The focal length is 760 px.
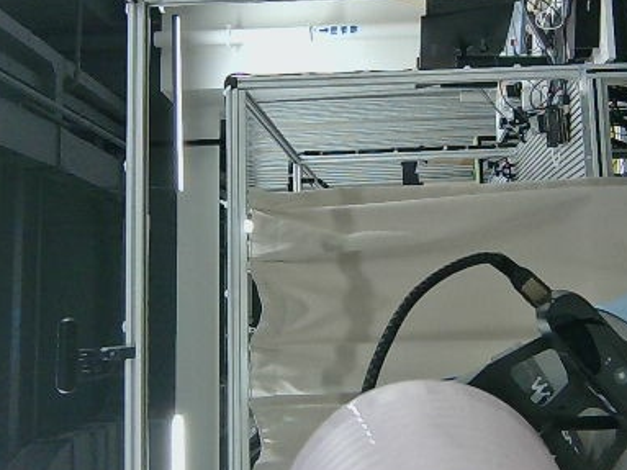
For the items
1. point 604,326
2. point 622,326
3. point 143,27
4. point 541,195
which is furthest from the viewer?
point 541,195

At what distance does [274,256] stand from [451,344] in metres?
0.49

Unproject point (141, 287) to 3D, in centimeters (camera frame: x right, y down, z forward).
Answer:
(-29.7, 9.0, 136.3)

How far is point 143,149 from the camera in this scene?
137.7 cm

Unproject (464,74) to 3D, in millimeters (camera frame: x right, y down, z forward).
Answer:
(402, -429, 1982)

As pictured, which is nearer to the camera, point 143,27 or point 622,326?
point 622,326

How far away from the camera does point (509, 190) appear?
1.86 metres

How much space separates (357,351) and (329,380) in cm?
9.8

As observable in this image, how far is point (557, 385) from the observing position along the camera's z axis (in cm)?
37.7

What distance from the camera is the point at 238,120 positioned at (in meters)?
2.01

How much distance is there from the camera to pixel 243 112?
2.02 meters

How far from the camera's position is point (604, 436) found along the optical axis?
37.5 cm

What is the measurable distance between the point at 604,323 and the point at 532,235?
5.042ft

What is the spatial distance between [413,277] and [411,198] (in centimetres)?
19.9

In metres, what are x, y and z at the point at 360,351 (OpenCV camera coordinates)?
(0.119, 0.289, 1.897)

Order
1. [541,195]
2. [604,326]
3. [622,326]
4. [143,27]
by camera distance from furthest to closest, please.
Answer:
[541,195], [143,27], [622,326], [604,326]

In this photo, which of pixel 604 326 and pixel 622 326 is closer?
pixel 604 326

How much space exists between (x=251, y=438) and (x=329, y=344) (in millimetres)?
316

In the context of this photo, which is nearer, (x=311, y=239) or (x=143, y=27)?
(x=143, y=27)

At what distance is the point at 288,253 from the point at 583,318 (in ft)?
5.20

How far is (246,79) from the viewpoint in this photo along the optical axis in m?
2.05

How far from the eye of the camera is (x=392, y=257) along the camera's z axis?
74.45 inches

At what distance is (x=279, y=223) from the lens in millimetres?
1940
